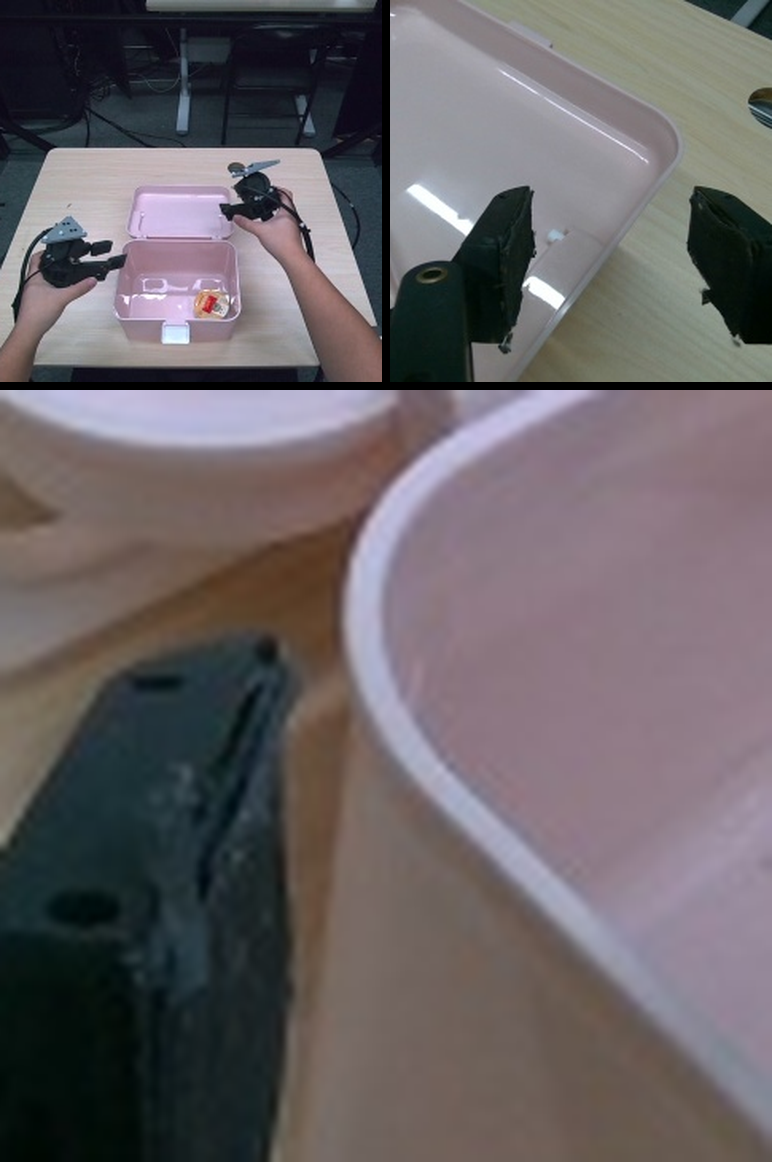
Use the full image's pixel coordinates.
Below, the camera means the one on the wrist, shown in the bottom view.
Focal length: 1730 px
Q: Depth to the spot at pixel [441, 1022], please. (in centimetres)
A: 15.2 centimetres
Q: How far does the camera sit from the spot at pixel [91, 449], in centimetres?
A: 16.4 centimetres
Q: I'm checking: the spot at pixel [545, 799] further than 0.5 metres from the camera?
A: no
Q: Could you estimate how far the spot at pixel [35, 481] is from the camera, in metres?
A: 0.171 metres
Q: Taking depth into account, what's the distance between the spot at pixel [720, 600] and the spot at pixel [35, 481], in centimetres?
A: 8.8 centimetres
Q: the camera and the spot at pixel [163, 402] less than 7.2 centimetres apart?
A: no
